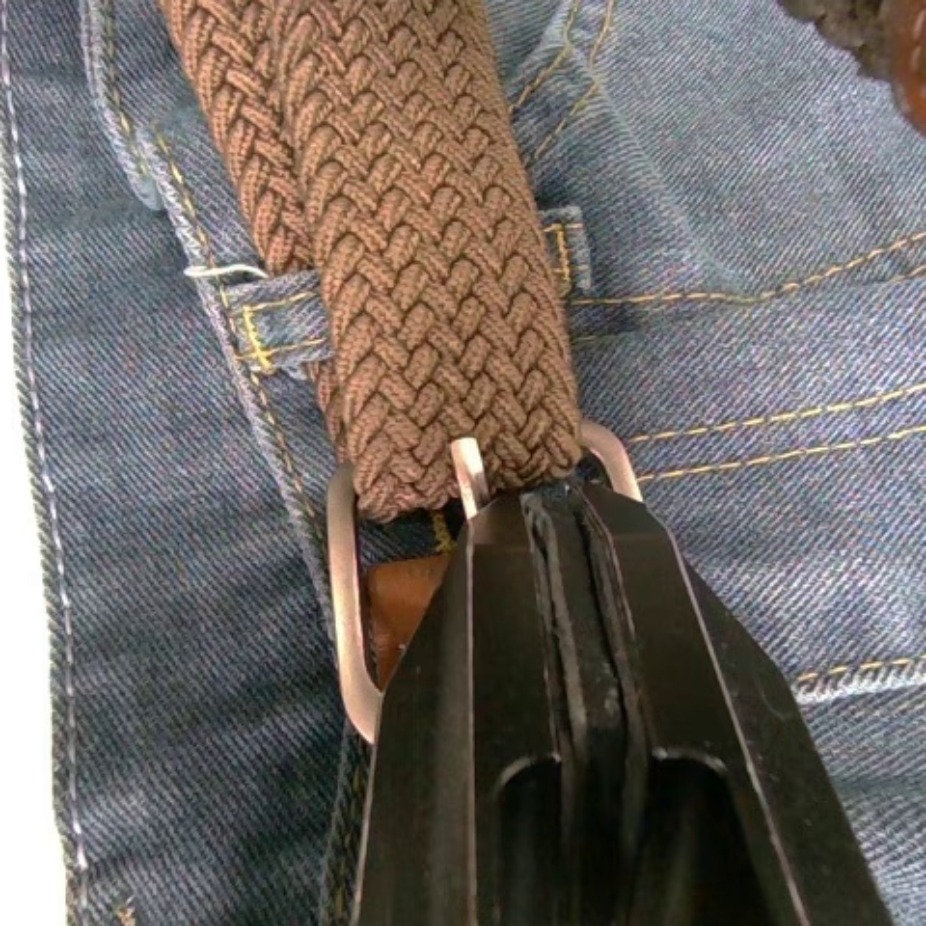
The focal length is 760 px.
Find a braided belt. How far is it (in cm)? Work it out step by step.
Location: (357, 114)
Opposite edges: (265, 263), (528, 194)
Span in the image = sqrt((528 - 265)^2 + (263 - 194)^2) = 272 px
Real span: about 3.8 cm
Distance from the camera = focal length * real span / span in the image = 760 * 3.8 / 272 = 10.6 cm
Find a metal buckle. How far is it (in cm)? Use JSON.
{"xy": [361, 695], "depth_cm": 8.7}
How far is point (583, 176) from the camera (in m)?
0.126
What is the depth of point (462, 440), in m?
0.096
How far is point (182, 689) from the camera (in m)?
0.101
